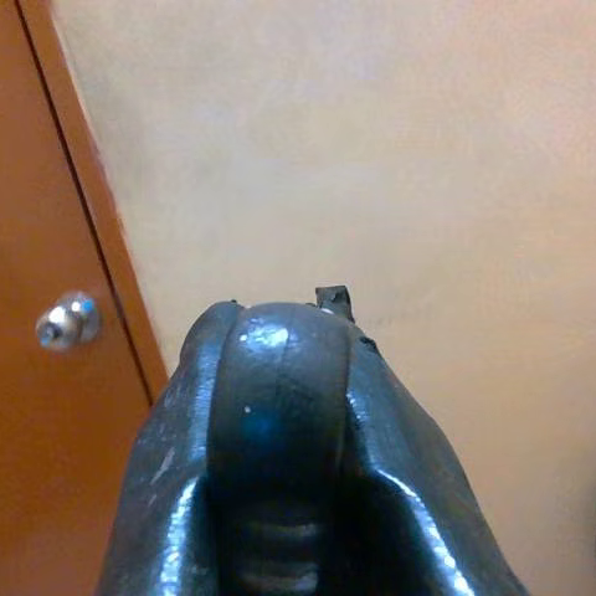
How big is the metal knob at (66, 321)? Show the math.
Real span: about 7.9 cm
Endpoints: (36, 333), (97, 311)
Span in the image = sqrt((97 - 36)^2 + (333 - 311)^2) = 65 px
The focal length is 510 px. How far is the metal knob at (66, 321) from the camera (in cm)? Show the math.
Depth = focal length * real span / span in the image = 510 * 7.9 / 65 = 62.0 cm
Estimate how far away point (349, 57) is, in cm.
45.3
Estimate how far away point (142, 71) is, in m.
0.506
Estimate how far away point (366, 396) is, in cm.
6.5
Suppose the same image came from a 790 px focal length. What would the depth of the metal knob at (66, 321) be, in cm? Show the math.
Depth = focal length * real span / span in the image = 790 * 7.9 / 65 = 96.0 cm
